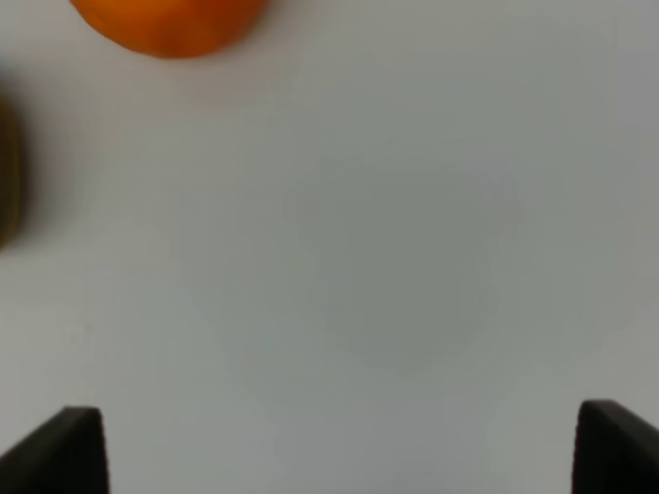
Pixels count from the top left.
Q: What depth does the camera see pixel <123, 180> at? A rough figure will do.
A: The camera is 0.29 m from pixel <123, 180>.
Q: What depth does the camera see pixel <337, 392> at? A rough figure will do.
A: The camera is 0.28 m from pixel <337, 392>.
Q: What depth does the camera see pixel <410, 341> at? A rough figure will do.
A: The camera is 0.28 m from pixel <410, 341>.
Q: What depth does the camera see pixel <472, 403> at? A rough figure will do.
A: The camera is 0.28 m from pixel <472, 403>.
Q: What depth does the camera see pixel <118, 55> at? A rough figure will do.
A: The camera is 0.29 m from pixel <118, 55>.
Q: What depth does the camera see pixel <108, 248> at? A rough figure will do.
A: The camera is 0.29 m from pixel <108, 248>.
